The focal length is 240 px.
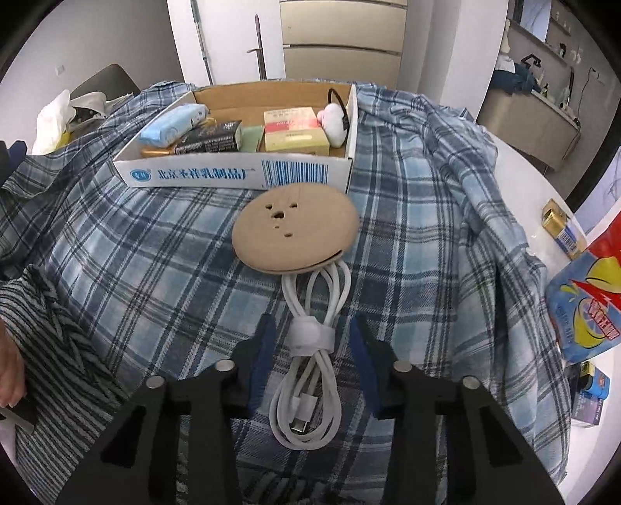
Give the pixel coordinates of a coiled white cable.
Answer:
[310,349]

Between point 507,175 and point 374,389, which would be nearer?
point 374,389

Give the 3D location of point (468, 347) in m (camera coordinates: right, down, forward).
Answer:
(0.090, 0.050, 0.107)

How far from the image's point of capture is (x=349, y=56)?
740mm

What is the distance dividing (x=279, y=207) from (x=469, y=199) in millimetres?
148

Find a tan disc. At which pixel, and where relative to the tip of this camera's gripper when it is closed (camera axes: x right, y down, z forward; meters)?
[294,227], offset (-0.010, -0.055, 0.011)

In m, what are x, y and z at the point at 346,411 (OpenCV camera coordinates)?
(0.020, 0.082, 0.109)

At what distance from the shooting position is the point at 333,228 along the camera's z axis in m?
0.135

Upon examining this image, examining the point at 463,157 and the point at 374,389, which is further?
the point at 463,157

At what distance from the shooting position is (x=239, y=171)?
17.2 cm

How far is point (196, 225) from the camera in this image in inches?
6.90

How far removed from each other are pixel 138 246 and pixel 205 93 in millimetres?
252

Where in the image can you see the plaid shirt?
[155, 253]

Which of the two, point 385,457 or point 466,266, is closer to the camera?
point 385,457

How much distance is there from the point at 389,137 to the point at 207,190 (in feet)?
0.669

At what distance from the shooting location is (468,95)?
0.784 m

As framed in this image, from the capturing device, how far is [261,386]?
80mm

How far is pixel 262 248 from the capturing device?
0.133 m

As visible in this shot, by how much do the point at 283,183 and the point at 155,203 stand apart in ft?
0.429

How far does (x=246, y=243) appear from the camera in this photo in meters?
0.138
